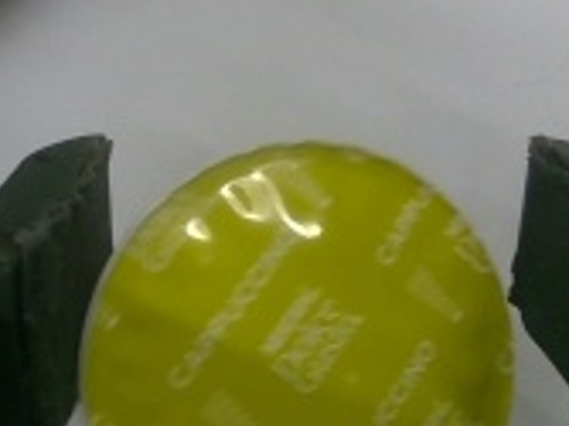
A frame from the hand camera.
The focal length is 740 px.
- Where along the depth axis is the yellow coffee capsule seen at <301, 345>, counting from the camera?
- 7.5 centimeters
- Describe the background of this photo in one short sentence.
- The background is a plain, pale grey or white surface.
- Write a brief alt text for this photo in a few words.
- Yellow-green cappuccino capsule between dark gripper jaws
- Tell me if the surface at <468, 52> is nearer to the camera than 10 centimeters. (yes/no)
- No
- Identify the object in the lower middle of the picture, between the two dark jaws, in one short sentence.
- It is a coffee capsule with a shiny yellow-green lid printed with the word "Cappuccino".
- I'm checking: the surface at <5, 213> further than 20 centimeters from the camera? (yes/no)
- No
